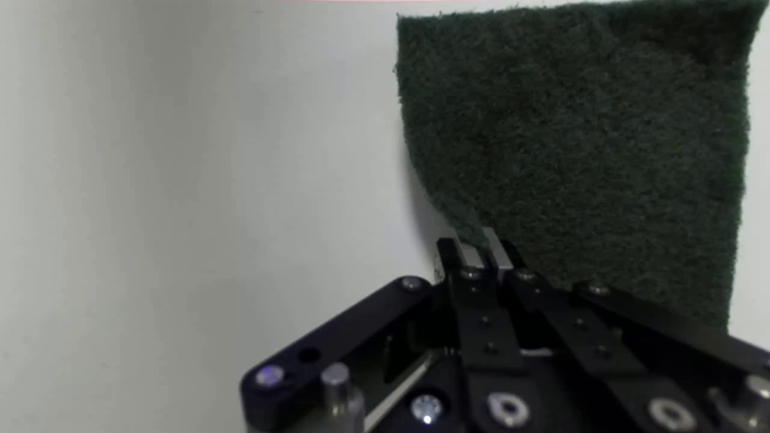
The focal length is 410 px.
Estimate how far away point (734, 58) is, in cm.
14.6
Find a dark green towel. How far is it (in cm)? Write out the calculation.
Position in the image: (575, 119)
Opposite edges: (403, 121), (743, 163)
Span in the image = sqrt((743 - 403)**2 + (163 - 121)**2) = 343 px
Real span ~ 12.6 cm
Distance from the camera = focal length * real span / span in the image = 410 * 12.6 / 343 = 15.1 cm
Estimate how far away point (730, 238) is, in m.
0.156
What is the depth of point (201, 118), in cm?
18.1
